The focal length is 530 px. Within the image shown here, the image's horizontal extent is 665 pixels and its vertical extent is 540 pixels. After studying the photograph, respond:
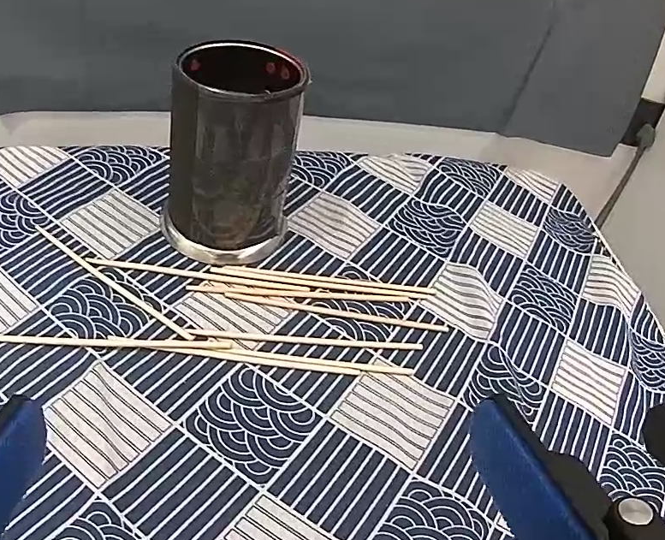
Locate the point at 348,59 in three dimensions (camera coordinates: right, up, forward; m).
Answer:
(0.025, 0.252, 0.597)

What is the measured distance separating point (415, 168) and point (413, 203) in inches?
2.86

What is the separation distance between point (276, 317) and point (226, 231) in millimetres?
84

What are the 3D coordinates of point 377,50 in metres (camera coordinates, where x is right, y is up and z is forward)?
(0.060, 0.263, 0.596)

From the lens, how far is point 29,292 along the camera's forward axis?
1.234 feet

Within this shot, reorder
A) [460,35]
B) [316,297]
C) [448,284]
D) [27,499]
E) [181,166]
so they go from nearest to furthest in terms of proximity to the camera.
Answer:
[27,499] < [181,166] < [316,297] < [448,284] < [460,35]

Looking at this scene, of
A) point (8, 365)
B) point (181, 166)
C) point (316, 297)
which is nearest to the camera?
point (8, 365)

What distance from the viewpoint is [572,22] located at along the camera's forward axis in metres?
0.61

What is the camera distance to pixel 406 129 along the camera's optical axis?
690mm

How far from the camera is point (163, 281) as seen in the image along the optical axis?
421 mm

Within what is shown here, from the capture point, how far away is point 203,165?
387mm

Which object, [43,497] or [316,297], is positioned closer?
[43,497]

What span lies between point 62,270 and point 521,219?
19.90 inches

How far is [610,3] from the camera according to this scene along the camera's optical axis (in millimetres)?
592

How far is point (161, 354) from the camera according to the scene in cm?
37.0

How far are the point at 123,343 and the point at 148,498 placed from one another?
122mm

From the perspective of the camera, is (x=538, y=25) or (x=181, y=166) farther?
(x=538, y=25)

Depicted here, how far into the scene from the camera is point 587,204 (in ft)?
2.89

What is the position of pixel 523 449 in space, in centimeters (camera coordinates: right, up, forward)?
(3.8, -3.5, 9.4)

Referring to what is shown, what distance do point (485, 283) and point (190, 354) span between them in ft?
0.96

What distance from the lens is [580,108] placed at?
0.72 meters

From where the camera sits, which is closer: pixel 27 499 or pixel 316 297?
pixel 27 499

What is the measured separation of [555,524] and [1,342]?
38.3 centimetres
